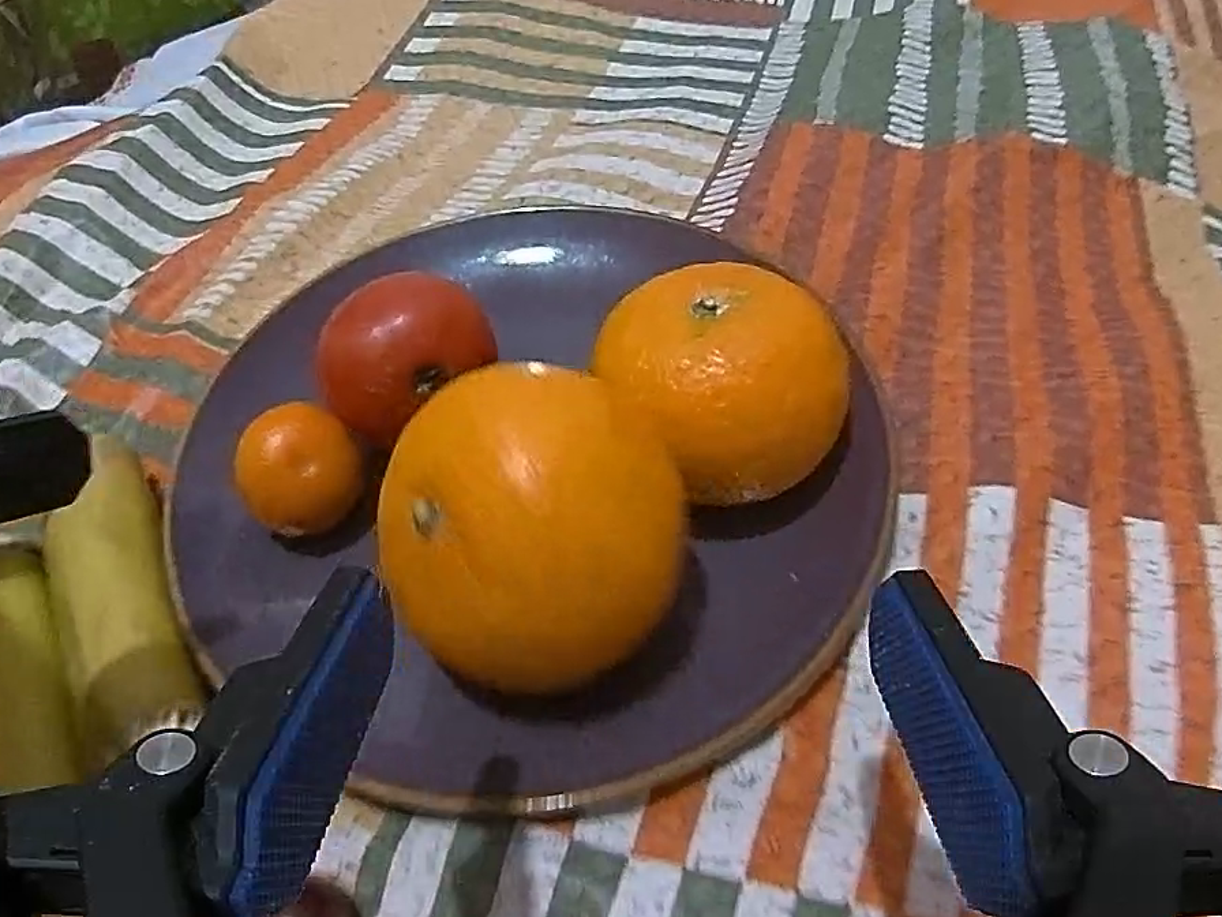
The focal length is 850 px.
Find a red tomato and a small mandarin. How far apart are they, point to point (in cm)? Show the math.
Red tomato: pixel (407, 354), depth: about 18.1 cm
Small mandarin: pixel (299, 466), depth: about 17.4 cm
Gap across the image: about 3.4 cm
Depth gap = 18.1 - 17.4 = 0.7 cm
Total distance = sqrt(gap across the image^2 + depth gap^2) = sqrt(3.4^2 + 0.7^2) = 3.5 cm
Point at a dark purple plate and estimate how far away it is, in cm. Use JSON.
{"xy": [827, 565], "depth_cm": 16.7}
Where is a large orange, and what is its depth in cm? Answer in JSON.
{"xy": [532, 528], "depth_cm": 13.1}
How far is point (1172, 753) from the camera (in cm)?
13.3
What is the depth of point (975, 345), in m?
0.22
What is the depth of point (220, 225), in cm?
27.9
